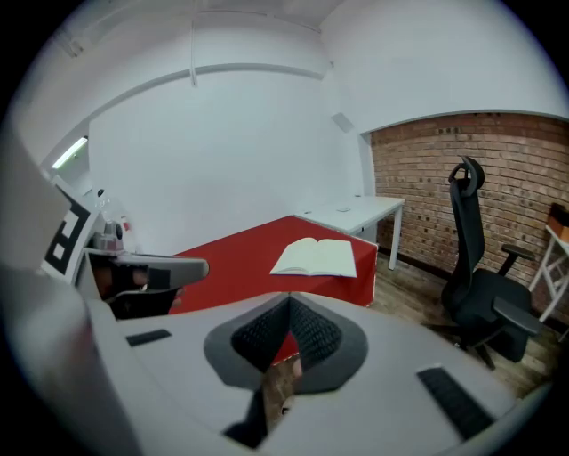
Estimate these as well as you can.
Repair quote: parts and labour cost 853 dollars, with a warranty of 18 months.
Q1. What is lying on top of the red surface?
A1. An open book with blank-looking pages is lying on the red surface.

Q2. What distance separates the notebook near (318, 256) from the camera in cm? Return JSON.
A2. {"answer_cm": 49.6}

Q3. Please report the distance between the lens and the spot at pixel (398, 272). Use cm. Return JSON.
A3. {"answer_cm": 116.5}

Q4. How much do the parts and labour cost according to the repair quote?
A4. The parts and labour cost 853 dollars.

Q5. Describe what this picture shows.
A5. A wide-angle view over a gripper's jaws shows a room with an open book on a red tabletop, a white desk, a black office chair and a brick wall.

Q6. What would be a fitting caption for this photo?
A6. A gripper's-eye view of a quiet office corner.

